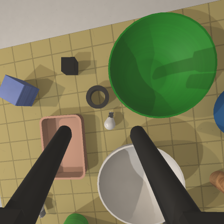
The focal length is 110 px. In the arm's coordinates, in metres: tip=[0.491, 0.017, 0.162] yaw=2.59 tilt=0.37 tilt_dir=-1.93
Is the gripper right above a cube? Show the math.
Cube: at (17, 91)
Spot straight below the gripper: (105, 120)
Gap right in the image ≈ -0.168 m
Gap up in the image ≈ 0.060 m
Image right, in the arm's axes = (cos(yaw), sin(yaw)) = (cos(2.59), sin(2.59)) = (-0.852, 0.524)
Image up, in the arm's axes = (-sin(yaw), cos(yaw)) = (-0.524, -0.852)
Move = gap right × image right + gap up × image up = -0.168 × (-0.852, 0.524) + 0.060 × (-0.524, -0.852) = (0.112, -0.139) m
New position = tip + move = (0.491, 0.017) + (0.112, -0.139) = (0.603, -0.122) m
Length of the move = √(0.112² + (-0.139)²) = 0.179 m
Lined up (within 0.02 m)? 0.179 ≥ 0.02, so no
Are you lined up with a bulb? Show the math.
Bulb: at (110, 122)
Spot straight below the gripper: (105, 120)
Gap right in the image ≈ 0.011 m
Gap up in the image ≈ 0.000 m
Image right, in the arm's axes = (cos(yaw), sin(yaw)) = (cos(2.59), sin(2.59)) = (-0.852, 0.524)
Image up, in the arm's axes = (-sin(yaw), cos(yaw)) = (-0.524, -0.852)
Move = gap right × image right + gap up × image up = 0.011 × (-0.852, 0.524) + 0.000 × (-0.524, -0.852) = (-0.009, 0.006) m
New position = tip + move = (0.491, 0.017) + (-0.009, 0.006) = (0.482, 0.023) m
Length of the move = √((-0.009)² + 0.006²) = 0.011 m
Lined up (within 0.02 m)? 0.011 < 0.02, so yes
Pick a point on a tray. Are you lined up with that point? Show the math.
Tray: at (73, 150)
Spot straight below the gripper: (105, 120)
Gap right in the image ≈ -0.072 m
Gap up in the image ≈ -0.069 m
Image right, in the arm's axes = (cos(yaw), sin(yaw)) = (cos(2.59), sin(2.59)) = (-0.852, 0.524)
Image up, in the arm's axes = (-sin(yaw), cos(yaw)) = (-0.524, -0.852)
Move = gap right × image right + gap up × image up = -0.072 × (-0.852, 0.524) + (-0.069) × (-0.524, -0.852) = (0.098, 0.021) m
New position = tip + move = (0.491, 0.017) + (0.098, 0.021) = (0.589, 0.038) m
Length of the move = √(0.098² + 0.021²) = 0.100 m
Lined up (within 0.02 m)? 0.100 ≥ 0.02, so no
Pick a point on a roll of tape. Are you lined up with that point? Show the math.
Roll of tape: at (91, 90)
Spot straight below the gripper: (105, 120)
Gap right in the image ≈ -0.027 m
Gap up in the image ≈ 0.063 m
Image right, in the arm's axes = (cos(yaw), sin(yaw)) = (cos(2.59), sin(2.59)) = (-0.852, 0.524)
Image up, in the arm's axes = (-sin(yaw), cos(yaw)) = (-0.524, -0.852)
Move = gap right × image right + gap up × image up = -0.027 × (-0.852, 0.524) + 0.063 × (-0.524, -0.852) = (-0.010, -0.068) m
New position = tip + move = (0.491, 0.017) + (-0.010, -0.068) = (0.481, -0.051) m
Length of the move = √((-0.010)² + (-0.068)²) = 0.069 m
Lined up (within 0.02 m)? 0.069 ≥ 0.02, so no
